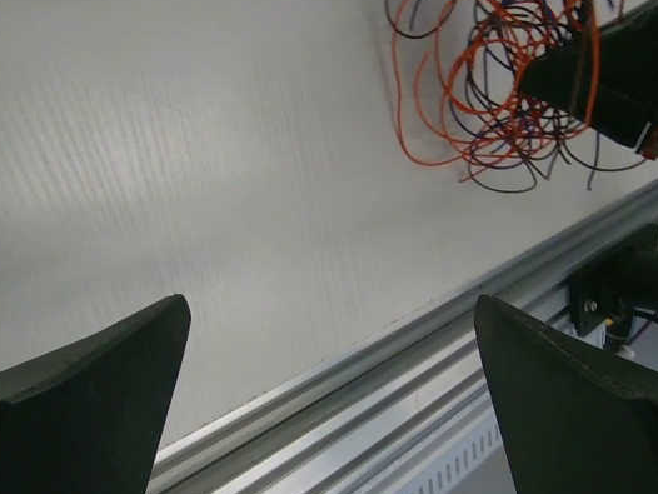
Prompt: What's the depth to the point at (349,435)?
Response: 33 cm

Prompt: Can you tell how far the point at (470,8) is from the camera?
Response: 35 cm

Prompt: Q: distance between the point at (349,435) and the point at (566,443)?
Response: 26 cm

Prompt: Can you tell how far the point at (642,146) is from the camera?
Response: 25 cm

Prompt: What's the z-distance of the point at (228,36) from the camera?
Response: 24 cm

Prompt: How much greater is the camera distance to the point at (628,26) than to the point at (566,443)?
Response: 14 cm

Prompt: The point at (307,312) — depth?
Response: 30 cm

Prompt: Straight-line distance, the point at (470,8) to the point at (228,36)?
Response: 20 cm

